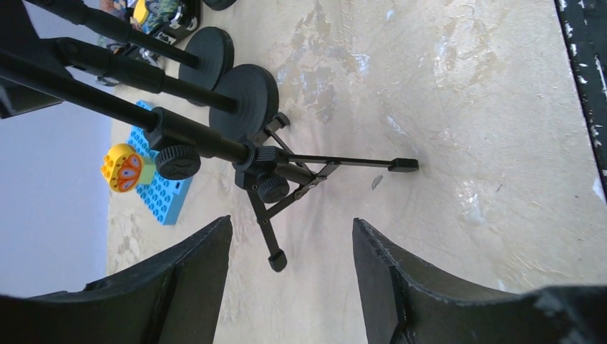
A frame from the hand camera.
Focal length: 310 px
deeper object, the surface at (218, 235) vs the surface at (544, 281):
surface at (544, 281)
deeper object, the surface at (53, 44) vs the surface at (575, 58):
surface at (53, 44)
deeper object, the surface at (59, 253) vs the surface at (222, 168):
surface at (59, 253)
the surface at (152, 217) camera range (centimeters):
49.1
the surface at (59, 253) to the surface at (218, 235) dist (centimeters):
60.7
